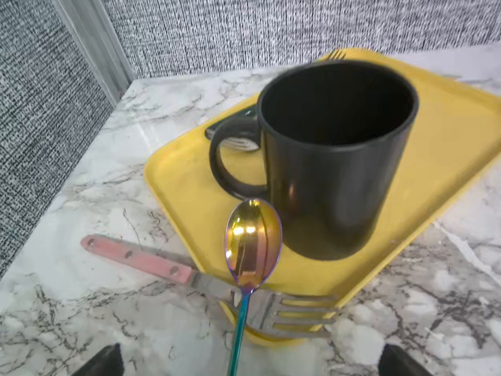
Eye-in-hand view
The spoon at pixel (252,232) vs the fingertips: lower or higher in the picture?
higher
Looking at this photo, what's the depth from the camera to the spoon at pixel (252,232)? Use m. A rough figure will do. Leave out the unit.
0.17
